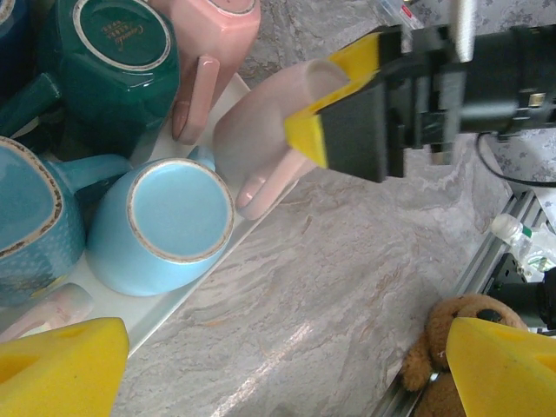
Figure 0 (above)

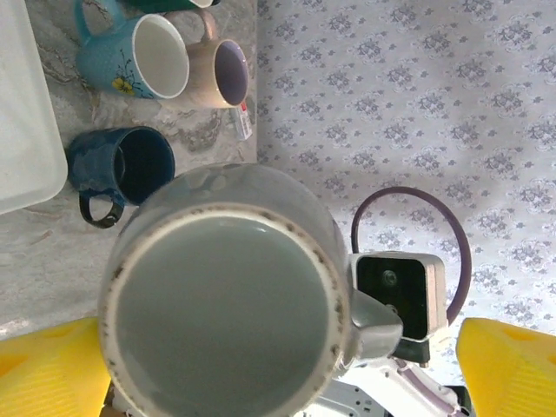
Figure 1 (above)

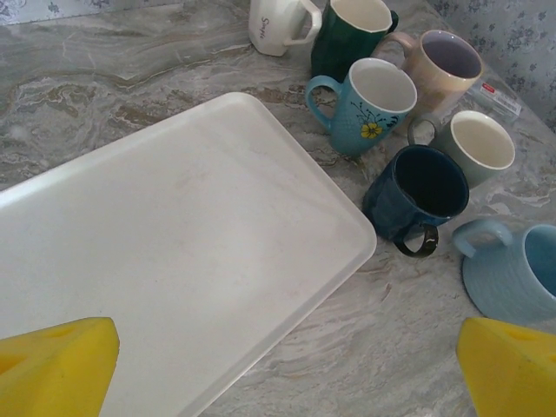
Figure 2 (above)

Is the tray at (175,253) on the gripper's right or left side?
Left

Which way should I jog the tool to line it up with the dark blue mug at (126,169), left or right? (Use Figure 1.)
Left

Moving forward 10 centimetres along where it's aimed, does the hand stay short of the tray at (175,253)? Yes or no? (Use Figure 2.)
Yes

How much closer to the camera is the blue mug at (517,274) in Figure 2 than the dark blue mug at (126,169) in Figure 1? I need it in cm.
8.3 centimetres

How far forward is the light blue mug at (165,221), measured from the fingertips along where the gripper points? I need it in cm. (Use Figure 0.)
Around 8.3 centimetres

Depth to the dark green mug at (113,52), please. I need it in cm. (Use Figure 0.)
Around 16.9 centimetres

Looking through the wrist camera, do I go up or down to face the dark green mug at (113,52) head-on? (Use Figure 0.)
Up

